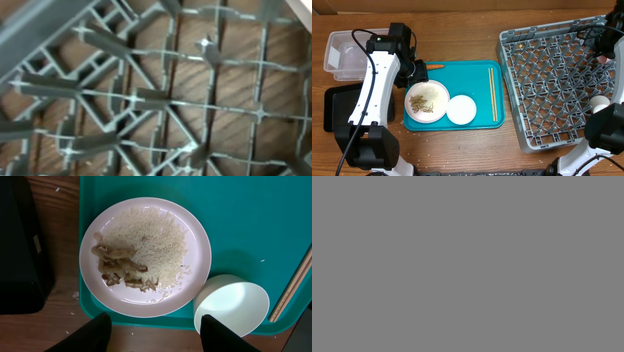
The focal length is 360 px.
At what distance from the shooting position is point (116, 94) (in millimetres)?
297

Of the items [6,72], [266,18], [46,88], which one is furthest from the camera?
[6,72]

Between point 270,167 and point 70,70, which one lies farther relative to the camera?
point 70,70

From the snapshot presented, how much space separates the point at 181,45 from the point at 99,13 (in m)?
0.074

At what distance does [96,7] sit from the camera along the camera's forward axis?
310 millimetres

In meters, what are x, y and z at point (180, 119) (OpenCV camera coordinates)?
(0.021, 0.026, 0.290)

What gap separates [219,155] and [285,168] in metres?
0.053

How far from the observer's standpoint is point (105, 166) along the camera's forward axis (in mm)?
303

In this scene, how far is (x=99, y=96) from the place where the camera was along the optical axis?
1.009ft

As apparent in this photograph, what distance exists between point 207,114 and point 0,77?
0.579ft

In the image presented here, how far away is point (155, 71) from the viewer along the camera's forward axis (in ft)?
0.986

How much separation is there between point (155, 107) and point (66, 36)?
102 millimetres

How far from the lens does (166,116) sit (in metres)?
0.295

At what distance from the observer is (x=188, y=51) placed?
0.299 metres

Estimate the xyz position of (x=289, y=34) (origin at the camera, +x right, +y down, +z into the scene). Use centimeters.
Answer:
(10.9, -4.4, 27.8)

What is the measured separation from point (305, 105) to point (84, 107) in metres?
0.181

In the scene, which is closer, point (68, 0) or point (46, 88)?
point (46, 88)

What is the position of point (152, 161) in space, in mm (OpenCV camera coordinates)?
(-2, 60, 290)

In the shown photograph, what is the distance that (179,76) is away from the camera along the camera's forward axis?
0.298 m

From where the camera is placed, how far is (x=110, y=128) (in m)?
0.298

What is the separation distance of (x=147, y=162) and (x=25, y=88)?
112 mm

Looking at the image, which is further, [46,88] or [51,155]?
[51,155]

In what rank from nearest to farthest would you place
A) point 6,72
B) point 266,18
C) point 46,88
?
1. point 46,88
2. point 266,18
3. point 6,72
